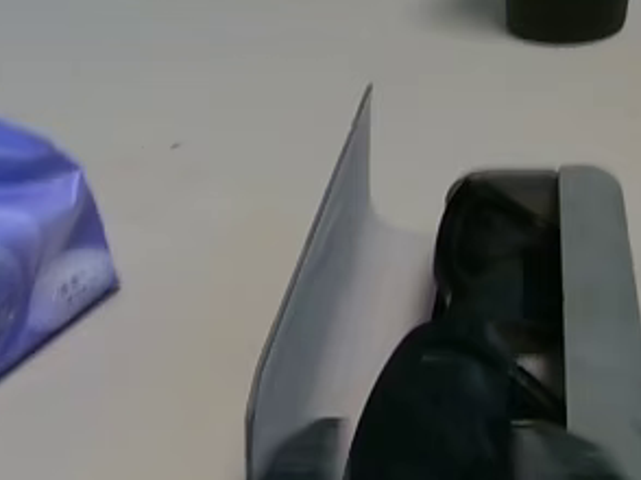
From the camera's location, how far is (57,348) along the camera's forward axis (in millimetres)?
265

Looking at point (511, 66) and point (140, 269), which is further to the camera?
point (511, 66)

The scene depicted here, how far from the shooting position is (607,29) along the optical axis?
1.396 ft

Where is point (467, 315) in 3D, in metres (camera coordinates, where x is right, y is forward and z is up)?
(0.038, 0.218, -0.019)

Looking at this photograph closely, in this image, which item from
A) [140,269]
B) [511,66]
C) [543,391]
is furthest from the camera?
[511,66]

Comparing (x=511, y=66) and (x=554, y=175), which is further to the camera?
(x=511, y=66)

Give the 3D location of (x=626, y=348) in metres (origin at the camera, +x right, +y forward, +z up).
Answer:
(0.073, 0.200, -0.025)

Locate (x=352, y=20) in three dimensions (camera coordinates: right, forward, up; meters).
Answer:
(0.018, 0.495, 0.120)

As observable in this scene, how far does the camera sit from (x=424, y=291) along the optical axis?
263mm

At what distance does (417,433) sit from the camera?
0.602ft

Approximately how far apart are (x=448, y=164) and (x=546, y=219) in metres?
0.082

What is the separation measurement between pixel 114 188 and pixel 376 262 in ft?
0.410

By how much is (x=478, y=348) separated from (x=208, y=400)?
0.258ft

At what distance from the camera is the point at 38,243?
0.826 ft

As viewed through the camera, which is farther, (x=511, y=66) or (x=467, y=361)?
(x=511, y=66)

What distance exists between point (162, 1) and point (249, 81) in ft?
0.545

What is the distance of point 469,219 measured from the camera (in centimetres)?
25.7

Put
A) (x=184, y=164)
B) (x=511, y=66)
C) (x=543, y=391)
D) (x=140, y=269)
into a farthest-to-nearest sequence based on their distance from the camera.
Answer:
(x=511, y=66) > (x=184, y=164) > (x=140, y=269) > (x=543, y=391)

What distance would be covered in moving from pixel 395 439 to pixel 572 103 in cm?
23.2

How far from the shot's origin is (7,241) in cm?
24.4

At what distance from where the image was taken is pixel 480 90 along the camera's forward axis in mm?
394

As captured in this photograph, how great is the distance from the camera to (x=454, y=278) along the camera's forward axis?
0.781 feet

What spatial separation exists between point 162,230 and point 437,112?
13.3 centimetres
